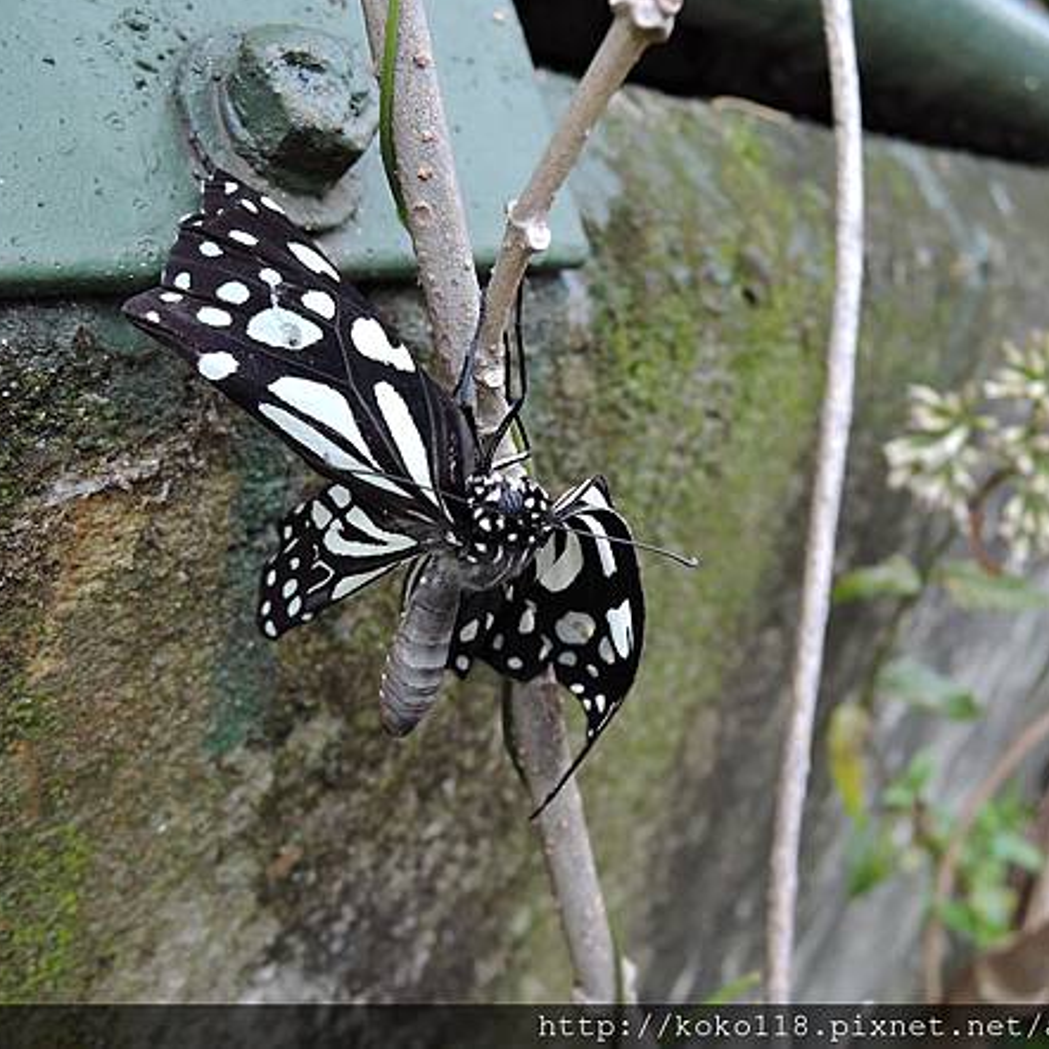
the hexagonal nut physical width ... 21 millimeters
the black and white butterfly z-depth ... 196 millimeters
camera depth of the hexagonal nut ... 209 millimeters
